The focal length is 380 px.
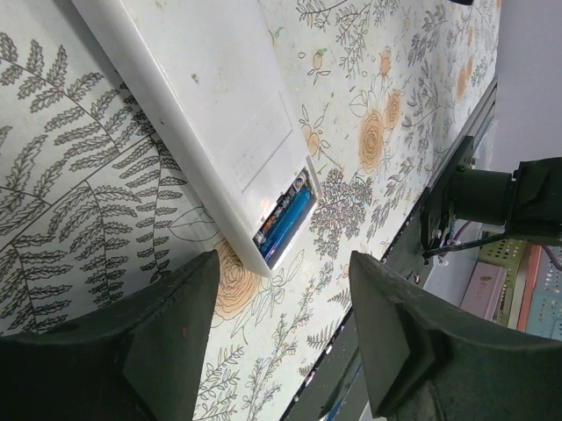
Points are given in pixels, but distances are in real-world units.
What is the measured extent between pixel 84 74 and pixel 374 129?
0.658ft

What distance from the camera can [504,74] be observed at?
639mm

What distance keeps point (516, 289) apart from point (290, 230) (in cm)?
79.8

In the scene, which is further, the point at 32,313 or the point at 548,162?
the point at 548,162

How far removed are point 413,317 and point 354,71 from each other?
180mm

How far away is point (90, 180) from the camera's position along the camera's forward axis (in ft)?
0.357

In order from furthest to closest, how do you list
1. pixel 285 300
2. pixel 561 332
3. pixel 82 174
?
pixel 561 332
pixel 285 300
pixel 82 174

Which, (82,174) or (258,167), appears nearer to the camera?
(82,174)

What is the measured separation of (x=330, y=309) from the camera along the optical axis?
0.256 metres

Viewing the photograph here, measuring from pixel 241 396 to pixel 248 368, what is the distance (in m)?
0.015

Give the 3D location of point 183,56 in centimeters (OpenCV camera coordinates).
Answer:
(-2.7, -4.3, 10.5)

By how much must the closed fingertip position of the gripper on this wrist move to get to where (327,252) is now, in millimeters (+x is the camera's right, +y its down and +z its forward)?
(29, 6, 89)

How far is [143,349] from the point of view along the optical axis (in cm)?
7.5

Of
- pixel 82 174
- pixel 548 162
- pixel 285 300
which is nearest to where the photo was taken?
pixel 82 174

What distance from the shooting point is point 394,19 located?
0.857ft

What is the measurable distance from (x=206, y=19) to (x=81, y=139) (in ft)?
0.161

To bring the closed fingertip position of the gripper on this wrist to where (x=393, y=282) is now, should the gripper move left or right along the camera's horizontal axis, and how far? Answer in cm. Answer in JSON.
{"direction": "right", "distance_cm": 3.1}

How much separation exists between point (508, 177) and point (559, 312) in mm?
502

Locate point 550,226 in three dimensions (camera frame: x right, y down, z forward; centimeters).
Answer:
(27.1, 1.6, 37.1)

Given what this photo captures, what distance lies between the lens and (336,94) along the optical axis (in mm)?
213

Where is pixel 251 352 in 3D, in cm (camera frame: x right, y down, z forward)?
(-1.5, 7.1, 18.8)

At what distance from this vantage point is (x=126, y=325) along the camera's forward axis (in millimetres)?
74

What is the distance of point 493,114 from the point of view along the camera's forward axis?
67.0 cm

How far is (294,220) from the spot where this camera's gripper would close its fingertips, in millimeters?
31

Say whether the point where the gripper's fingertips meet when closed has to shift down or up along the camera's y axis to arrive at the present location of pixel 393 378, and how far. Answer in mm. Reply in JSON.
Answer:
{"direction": "down", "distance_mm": 18}

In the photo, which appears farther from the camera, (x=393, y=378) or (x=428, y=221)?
(x=428, y=221)

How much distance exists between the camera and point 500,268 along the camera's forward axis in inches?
31.55
